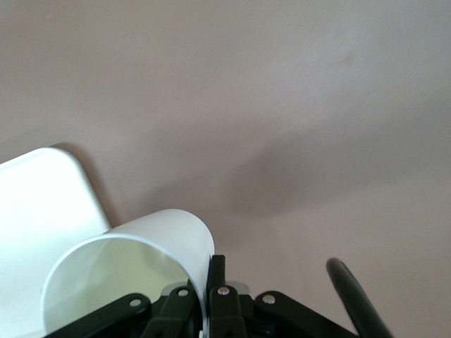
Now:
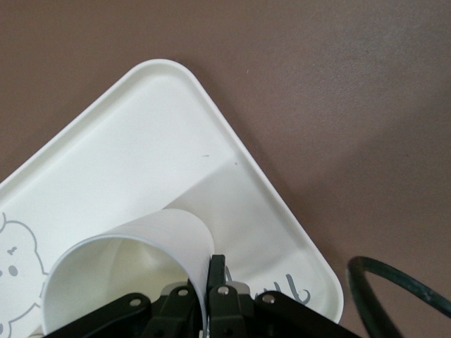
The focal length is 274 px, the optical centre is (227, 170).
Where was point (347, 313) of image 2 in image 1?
hidden
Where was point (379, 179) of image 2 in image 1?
hidden
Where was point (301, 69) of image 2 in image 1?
[150, 177]
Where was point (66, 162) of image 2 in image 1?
out of view
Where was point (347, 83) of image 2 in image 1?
[175, 194]
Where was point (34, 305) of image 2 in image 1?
out of view
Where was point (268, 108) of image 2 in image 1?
[125, 193]
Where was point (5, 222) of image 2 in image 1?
out of view
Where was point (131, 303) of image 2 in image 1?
on the gripper
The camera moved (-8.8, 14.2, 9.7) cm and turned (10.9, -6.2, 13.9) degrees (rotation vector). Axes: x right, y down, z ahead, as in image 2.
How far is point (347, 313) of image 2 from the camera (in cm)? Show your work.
Match in image 1: hidden, so can't triangulate
Estimated depth ~ 18.5 cm
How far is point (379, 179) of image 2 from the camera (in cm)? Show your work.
Match in image 1: hidden, so can't triangulate
Estimated depth ~ 17.7 cm
